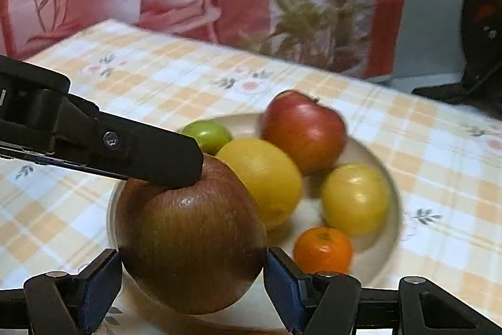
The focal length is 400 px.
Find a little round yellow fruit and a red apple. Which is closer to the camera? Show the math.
Little round yellow fruit: at (265, 170), depth ≈ 23.6 cm
Red apple: at (191, 245), depth ≈ 12.1 cm
Comparison: 12.1 < 23.6
Closer: red apple
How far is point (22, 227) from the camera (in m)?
0.296
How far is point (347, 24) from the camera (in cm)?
85.0
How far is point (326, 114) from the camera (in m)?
0.264
